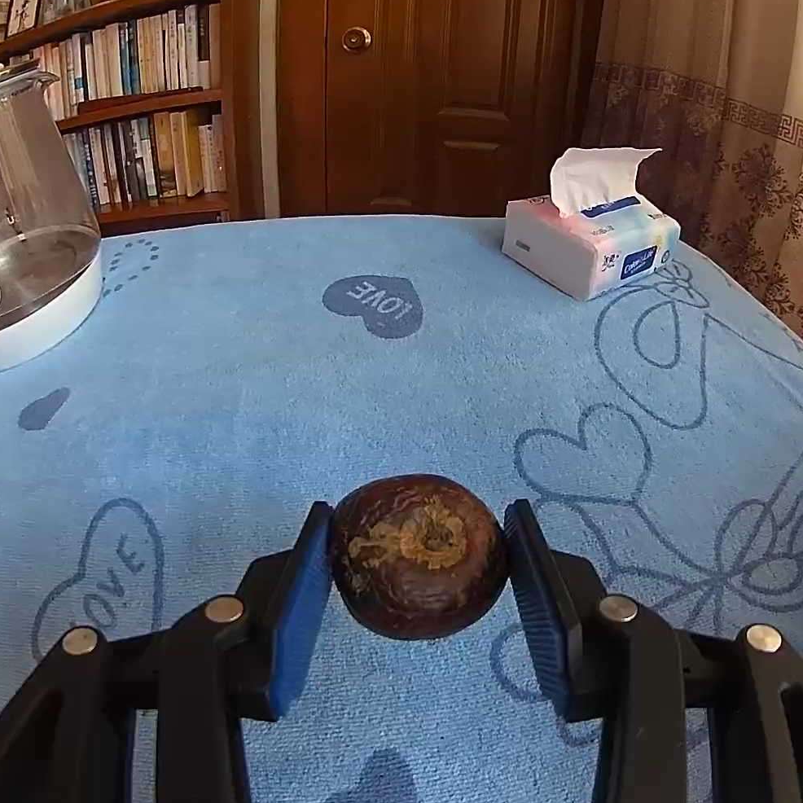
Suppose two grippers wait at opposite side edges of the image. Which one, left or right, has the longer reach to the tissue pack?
left
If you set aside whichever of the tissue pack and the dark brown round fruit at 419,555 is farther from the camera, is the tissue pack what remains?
no
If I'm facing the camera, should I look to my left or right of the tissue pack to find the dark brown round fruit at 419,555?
right
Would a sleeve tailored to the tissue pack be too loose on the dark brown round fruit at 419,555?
yes
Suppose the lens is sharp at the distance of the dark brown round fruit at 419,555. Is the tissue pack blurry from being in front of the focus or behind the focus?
behind the focus
